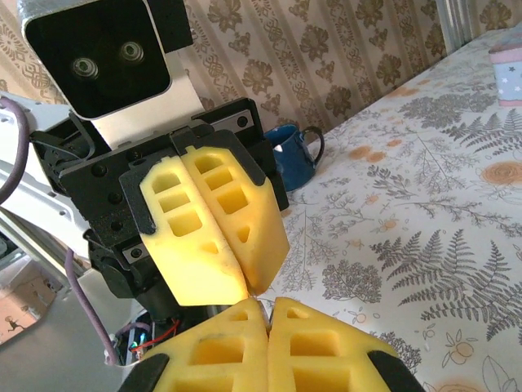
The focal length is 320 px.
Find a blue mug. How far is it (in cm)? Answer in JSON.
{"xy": [294, 155], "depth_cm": 49.5}
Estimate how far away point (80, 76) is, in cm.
11.7
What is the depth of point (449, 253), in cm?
29.3
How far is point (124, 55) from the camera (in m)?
0.122
